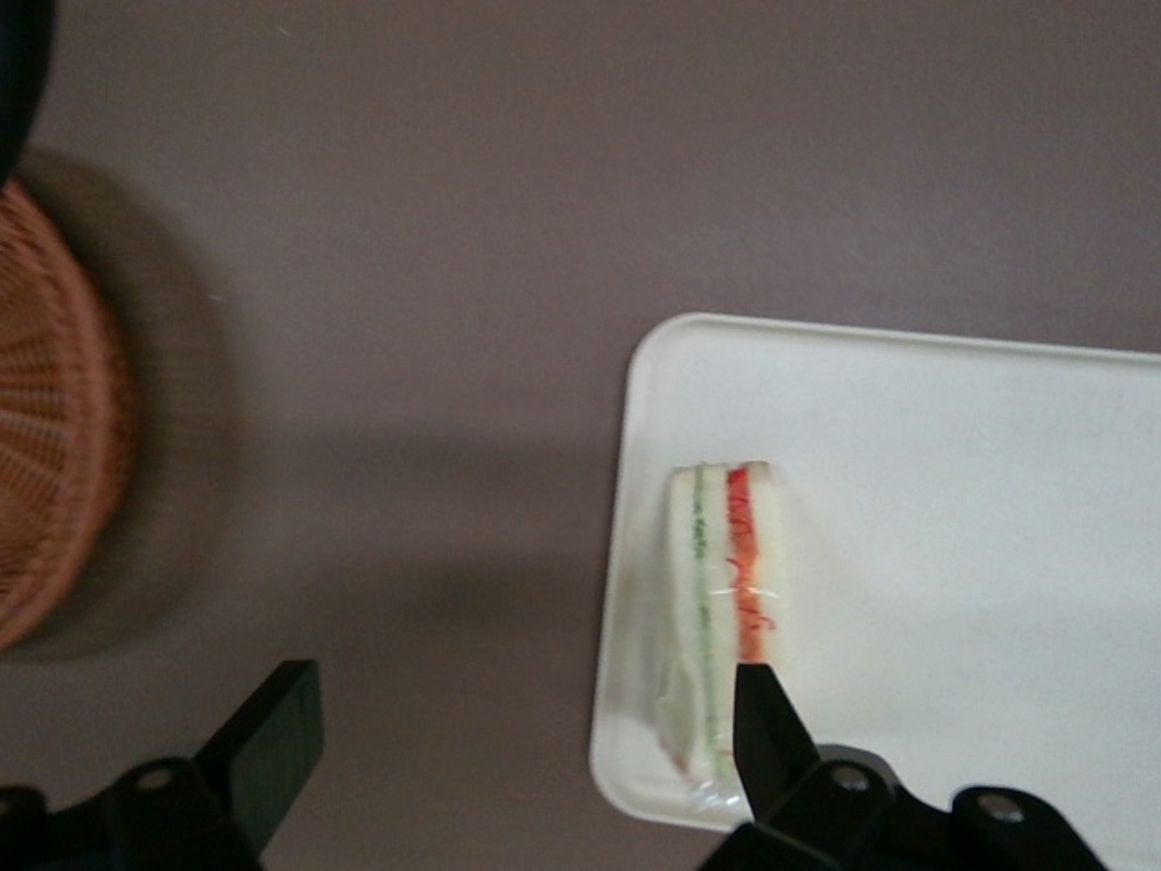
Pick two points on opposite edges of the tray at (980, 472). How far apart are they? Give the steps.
True size ≈ 21.5 cm
Edges: (879, 756), (917, 334)
Size in the image = √((917 − 879)² + (756 − 334)²) = 424 px
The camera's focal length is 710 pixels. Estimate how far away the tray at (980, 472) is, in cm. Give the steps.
Depth = focal length × true size ÷ size in the image = 710 × 21.5 ÷ 424 = 36.0 cm
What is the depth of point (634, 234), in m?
0.348
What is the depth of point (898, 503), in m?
0.346
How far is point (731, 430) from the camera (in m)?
0.351
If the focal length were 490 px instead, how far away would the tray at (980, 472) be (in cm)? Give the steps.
Depth = focal length × true size ÷ size in the image = 490 × 21.5 ÷ 424 = 24.8 cm
